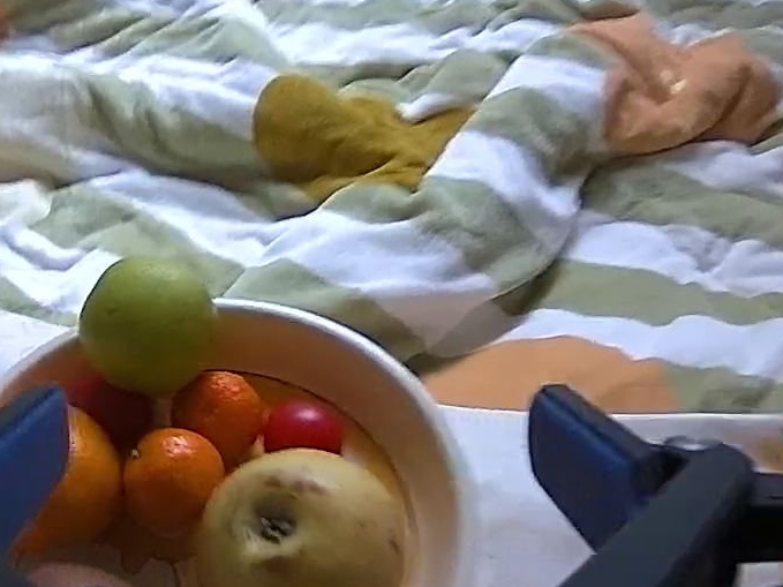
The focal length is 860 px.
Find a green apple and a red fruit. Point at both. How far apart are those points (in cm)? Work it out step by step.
Green apple: at (147, 324), depth ~ 30.3 cm
Red fruit: at (305, 424), depth ~ 31.2 cm
Difference across the image ~ 6.9 cm
Depth difference = 31.2 - 30.3 = 0.9 cm
Straight-line distance = sqrt(difference across the image**2 + depth difference**2) = sqrt(6.9**2 + 0.9**2) = 7.0 cm
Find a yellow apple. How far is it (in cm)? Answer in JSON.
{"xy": [305, 551], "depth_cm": 24.0}
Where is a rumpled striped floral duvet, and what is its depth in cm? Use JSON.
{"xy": [280, 85], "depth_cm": 73.3}
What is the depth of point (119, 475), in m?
0.287
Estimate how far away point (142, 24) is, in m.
0.870
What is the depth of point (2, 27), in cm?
88.0
